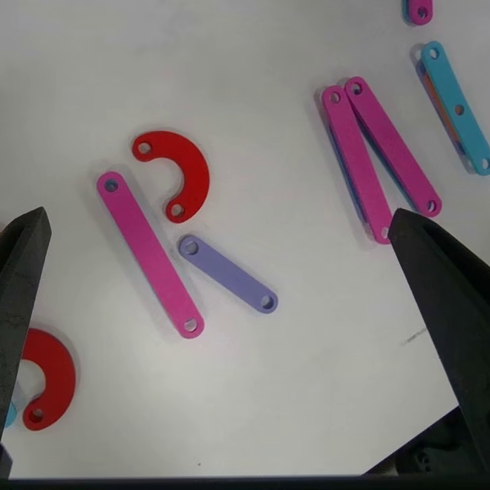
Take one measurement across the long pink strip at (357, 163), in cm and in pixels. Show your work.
Physical size ≈ 12.9 cm
Endpoints: (329, 87), (387, 243)
Size in pixels = √((387 − 329)² + (243 − 87)²) = 166 px
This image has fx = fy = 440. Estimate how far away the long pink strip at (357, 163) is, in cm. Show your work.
Depth = focal length × physical size ÷ size in pixels = 440 × 12.9 ÷ 166 = 34.2 cm
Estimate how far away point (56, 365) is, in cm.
30.1
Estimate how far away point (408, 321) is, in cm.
36.0
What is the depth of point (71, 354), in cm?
31.0
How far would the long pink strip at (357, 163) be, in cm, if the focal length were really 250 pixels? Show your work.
Depth = focal length × physical size ÷ size in pixels = 250 × 12.9 ÷ 166 = 19.4 cm
